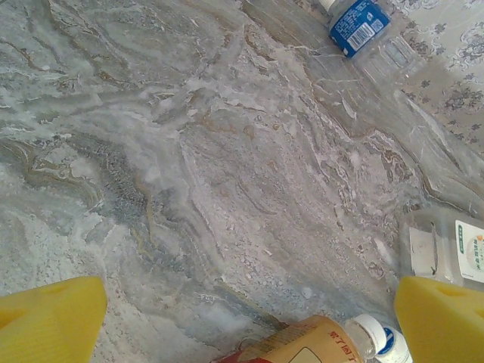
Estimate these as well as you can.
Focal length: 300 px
Input: If the blue-labelled bottle located at (359, 26) and the white label located at (470, 251) traded places in a tray, with the white label located at (470, 251) moving to where the blue-labelled bottle located at (359, 26) is, which way in the image would the white label located at (470, 251) move, right or left?
Output: left
Input: After a 180-degree roll of the camera about its lens axis, is the white label located at (470, 251) pictured to the right or left of the tan bottle located at (302, 344)?
Output: left
Input: For a time-of-flight sensor at the lens, would the white label located at (470, 251) or the tan bottle located at (302, 344) return its echo later? Answer the white label located at (470, 251) or the tan bottle located at (302, 344).
Output: the white label
Input: Sliding the camera sideways to centre the blue-labelled bottle located at (359, 26), which way should it move, left or right?
Output: right
